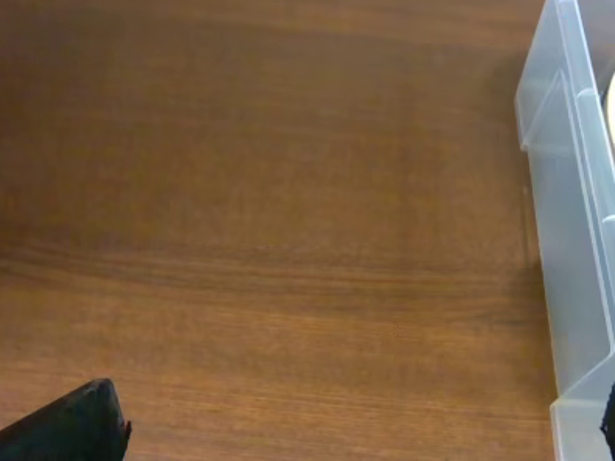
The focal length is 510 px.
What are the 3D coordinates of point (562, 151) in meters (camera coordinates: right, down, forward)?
(0.163, -0.050, 0.305)

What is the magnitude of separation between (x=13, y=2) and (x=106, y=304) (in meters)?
0.330

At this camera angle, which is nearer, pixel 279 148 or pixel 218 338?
pixel 218 338

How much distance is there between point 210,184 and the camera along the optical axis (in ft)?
1.311

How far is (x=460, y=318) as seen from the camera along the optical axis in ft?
1.121

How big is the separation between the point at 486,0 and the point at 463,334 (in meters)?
0.355

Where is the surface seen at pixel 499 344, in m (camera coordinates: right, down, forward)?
(0.130, 0.078, 0.332)

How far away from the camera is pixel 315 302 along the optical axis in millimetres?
352

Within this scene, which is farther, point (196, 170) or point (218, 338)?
point (196, 170)

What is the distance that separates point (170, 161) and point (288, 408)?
8.32 inches

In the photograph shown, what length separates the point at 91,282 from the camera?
1.198ft

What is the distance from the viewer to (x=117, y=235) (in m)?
0.382

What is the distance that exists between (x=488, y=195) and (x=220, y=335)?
22.6cm

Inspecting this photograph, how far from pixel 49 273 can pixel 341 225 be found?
0.672 ft

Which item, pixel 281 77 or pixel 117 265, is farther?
pixel 281 77

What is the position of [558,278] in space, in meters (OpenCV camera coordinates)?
(0.167, 0.032, 0.319)

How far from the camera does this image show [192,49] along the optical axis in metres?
0.469

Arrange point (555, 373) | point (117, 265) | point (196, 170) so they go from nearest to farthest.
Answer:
point (555, 373) → point (117, 265) → point (196, 170)

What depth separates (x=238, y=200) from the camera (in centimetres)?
39.2

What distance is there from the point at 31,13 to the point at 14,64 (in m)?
0.064

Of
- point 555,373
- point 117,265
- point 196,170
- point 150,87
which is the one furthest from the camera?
point 150,87

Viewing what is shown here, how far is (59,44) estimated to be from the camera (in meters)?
0.474

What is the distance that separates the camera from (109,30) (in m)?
0.481
